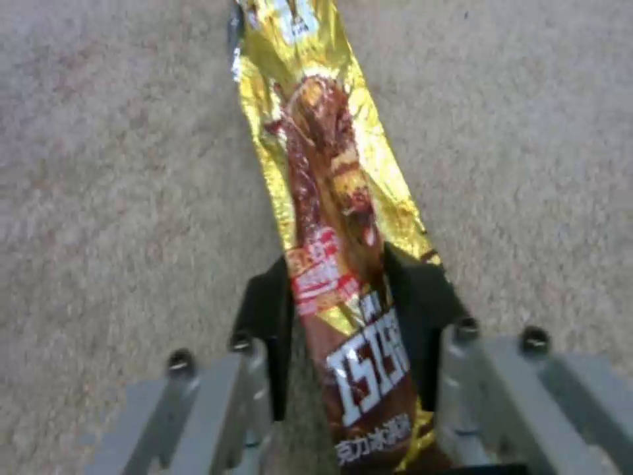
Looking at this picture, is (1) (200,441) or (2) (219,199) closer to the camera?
(1) (200,441)

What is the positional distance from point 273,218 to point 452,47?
0.447 feet

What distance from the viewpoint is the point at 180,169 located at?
0.521ft

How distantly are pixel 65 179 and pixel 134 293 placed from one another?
0.06 m

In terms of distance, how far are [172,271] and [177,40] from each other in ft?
0.36

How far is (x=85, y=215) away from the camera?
149 mm

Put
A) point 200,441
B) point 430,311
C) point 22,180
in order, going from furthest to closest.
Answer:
point 22,180, point 430,311, point 200,441

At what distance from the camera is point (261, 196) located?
154 mm

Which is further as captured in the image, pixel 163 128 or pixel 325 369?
pixel 163 128

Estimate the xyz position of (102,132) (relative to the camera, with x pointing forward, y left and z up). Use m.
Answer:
(0.166, 0.110, 0.039)

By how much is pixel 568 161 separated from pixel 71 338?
0.24 m

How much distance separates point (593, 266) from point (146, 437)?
7.15 inches

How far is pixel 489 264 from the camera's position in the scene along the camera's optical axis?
0.14 meters

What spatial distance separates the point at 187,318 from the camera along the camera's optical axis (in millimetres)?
133

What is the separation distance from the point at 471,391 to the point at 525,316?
77mm

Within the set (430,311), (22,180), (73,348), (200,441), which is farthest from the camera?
(22,180)

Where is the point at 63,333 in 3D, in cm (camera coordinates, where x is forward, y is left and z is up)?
(13.0, 10.2, -3.0)

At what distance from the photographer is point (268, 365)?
8.6 cm

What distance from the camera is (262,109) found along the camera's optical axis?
0.430 ft

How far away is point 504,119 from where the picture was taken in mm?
175

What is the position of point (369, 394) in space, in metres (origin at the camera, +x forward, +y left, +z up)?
(0.101, -0.017, -0.038)

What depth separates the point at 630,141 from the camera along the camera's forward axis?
172 mm
